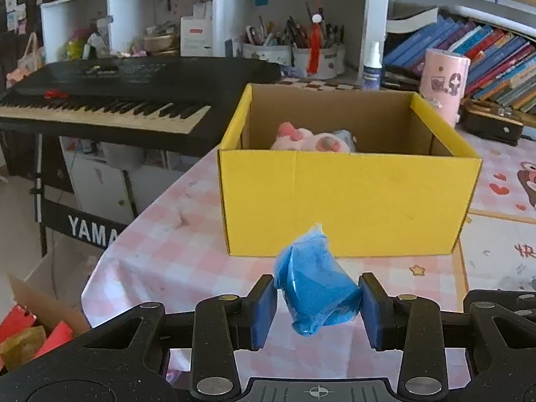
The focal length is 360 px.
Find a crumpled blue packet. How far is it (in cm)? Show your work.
Position in the image: (317, 287)
Edges: (286, 303), (341, 267)
Size in the image = √((341 − 286)² + (303 − 267)²) = 66 px
Actual size ≈ 2.6 cm
Distance from the camera = focal length × actual size ÷ size in the image = 360 × 2.6 ÷ 66 = 14.2 cm
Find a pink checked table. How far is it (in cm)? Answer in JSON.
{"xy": [166, 249], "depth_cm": 33.9}
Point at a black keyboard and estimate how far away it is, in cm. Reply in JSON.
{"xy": [128, 92], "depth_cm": 69.9}
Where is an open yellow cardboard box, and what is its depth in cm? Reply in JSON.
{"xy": [348, 196], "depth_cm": 30.9}
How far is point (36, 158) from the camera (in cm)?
91.8
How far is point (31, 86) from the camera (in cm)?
77.9
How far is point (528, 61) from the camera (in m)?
0.699
